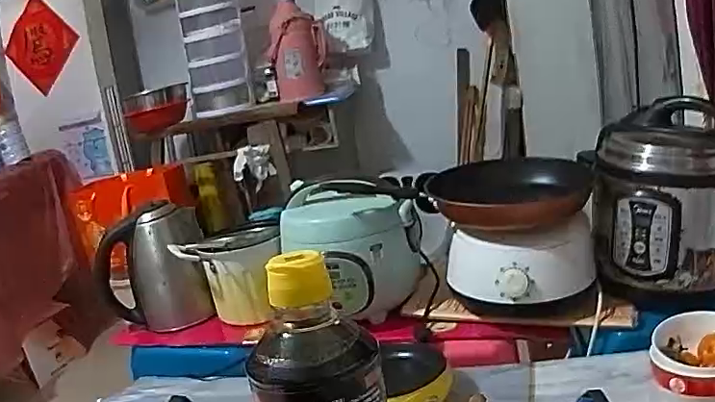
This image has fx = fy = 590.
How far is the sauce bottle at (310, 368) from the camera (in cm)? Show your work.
Actual size ≈ 7.2 cm
Edges: (248, 378), (379, 358)
Size in the image = √((379 − 248)² + (378 − 358)²) = 133 px
Depth = focal length × actual size ÷ size in the image = 590 × 7.2 ÷ 133 = 31.9 cm
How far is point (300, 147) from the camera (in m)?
2.128
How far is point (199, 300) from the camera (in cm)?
101.8
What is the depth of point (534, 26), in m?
2.005
